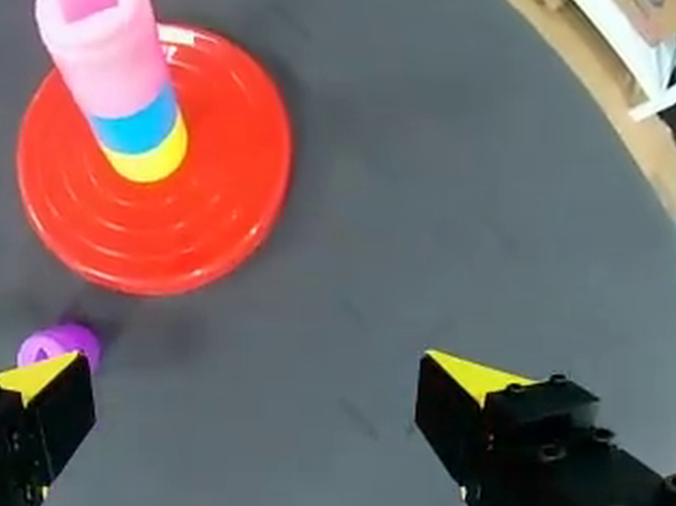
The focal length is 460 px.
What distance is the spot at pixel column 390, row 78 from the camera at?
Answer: 301 millimeters, roughly.
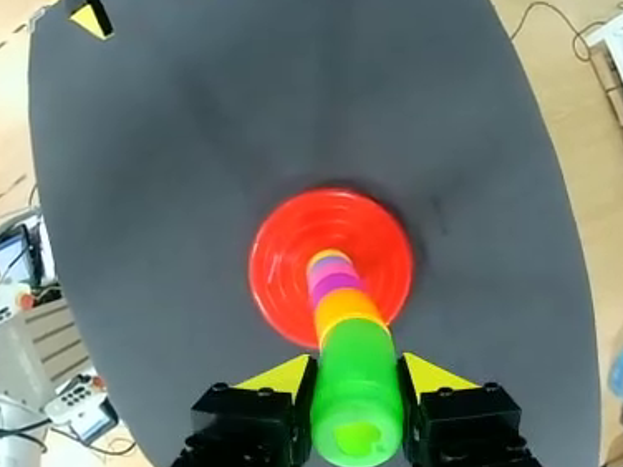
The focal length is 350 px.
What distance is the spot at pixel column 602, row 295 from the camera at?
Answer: 1035 millimeters, roughly.
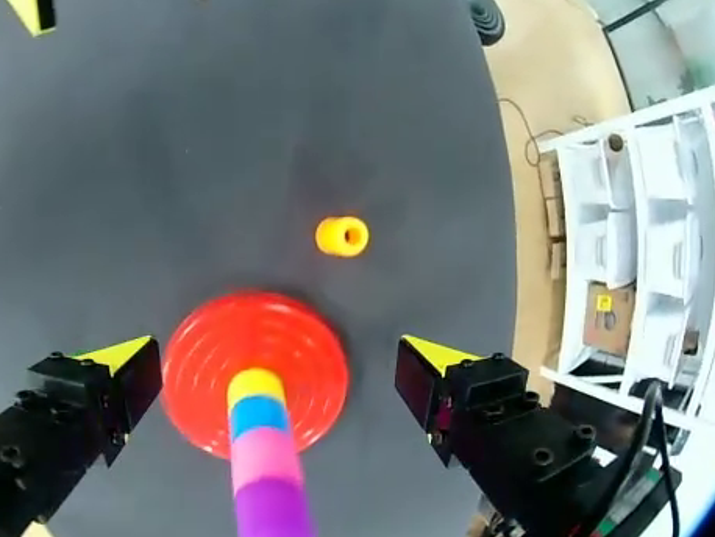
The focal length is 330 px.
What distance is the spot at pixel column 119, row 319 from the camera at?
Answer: 237 millimeters, roughly.
